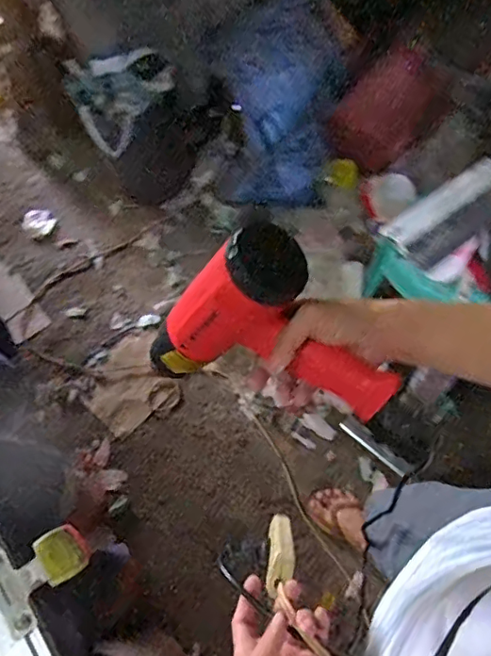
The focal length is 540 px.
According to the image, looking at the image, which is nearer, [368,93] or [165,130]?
[368,93]

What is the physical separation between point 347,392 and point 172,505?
110.9 centimetres

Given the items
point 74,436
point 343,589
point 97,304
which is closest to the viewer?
point 343,589

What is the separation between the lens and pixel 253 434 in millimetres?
1511

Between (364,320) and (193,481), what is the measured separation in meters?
1.123

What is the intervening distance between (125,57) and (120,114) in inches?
6.19

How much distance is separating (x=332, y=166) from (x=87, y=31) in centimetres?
81.9

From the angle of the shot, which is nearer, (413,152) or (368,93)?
(368,93)

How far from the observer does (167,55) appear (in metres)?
1.512

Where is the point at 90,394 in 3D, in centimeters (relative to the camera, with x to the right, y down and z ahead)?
(-46.1, 19.9, 161.0)

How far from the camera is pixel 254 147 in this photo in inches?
66.27

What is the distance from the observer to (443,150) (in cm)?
161.4

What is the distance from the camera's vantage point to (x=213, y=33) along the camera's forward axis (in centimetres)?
147.5

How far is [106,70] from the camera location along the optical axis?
1580 mm

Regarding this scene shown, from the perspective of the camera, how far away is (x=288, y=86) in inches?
58.62

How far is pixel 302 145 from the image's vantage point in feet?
5.381

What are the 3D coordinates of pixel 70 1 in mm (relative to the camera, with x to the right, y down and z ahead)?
(-489, -910, 1512)

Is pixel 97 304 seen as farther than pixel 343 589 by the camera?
Yes

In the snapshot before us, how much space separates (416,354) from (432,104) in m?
1.159

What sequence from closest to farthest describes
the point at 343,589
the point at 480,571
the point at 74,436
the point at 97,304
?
1. the point at 480,571
2. the point at 343,589
3. the point at 74,436
4. the point at 97,304

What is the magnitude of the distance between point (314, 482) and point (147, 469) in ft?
1.517

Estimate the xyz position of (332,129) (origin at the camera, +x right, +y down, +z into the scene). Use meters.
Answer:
(0.253, -0.579, 1.568)

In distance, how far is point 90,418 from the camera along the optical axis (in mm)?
1555
